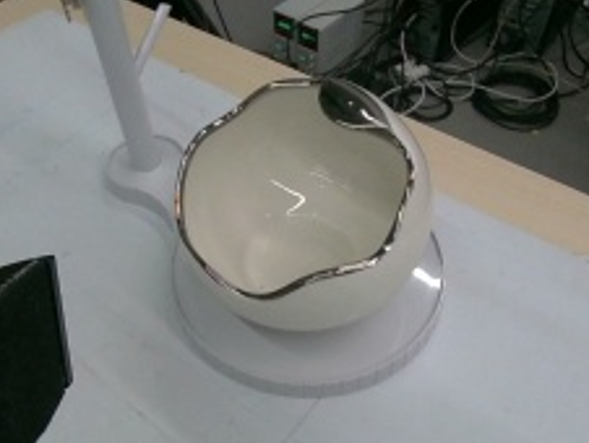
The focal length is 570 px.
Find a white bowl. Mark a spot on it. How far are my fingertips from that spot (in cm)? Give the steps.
Where the fingertips would meet: at (318, 287), depth ≈ 11.2 cm
White bowl: at (303, 196), depth ≈ 34.7 cm
Forward = object depth - fingertip depth = 34.7 - 11.2 = 23.5 cm
Right of the fingertips ≈ 1.0 cm
Down from the fingertips ≈ -4.2 cm
Distance = √(forward² + right² + down²) = √(23.5² + 1.0² + (-4.2)²) = 23.9 cm
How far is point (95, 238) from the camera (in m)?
0.384
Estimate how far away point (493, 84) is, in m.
1.551
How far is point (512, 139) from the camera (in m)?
1.432
